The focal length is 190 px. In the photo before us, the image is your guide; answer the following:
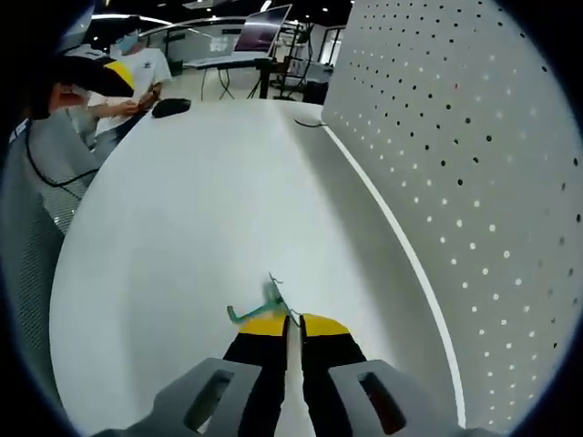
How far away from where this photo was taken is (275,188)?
0.215m

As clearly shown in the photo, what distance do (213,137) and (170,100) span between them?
221mm

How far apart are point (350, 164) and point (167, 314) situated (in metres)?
0.299

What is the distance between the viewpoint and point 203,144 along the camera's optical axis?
0.252 metres

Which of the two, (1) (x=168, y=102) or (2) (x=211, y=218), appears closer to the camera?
(2) (x=211, y=218)

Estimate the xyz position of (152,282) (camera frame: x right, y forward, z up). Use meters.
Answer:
(-0.116, 0.120, -0.047)

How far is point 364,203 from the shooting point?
229mm

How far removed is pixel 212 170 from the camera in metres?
0.216

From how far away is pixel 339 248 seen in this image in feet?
0.587

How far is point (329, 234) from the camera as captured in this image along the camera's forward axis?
187mm

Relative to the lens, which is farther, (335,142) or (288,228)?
(335,142)

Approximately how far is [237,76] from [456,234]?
4155 millimetres

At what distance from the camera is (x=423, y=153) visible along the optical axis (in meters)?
0.155

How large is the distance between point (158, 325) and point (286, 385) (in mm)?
101

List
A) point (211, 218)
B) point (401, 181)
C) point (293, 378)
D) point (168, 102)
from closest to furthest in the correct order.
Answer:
point (293, 378) < point (211, 218) < point (401, 181) < point (168, 102)

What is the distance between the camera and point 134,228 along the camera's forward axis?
0.144m

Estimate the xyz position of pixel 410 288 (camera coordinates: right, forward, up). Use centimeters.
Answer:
(11.7, 16.2, -6.4)
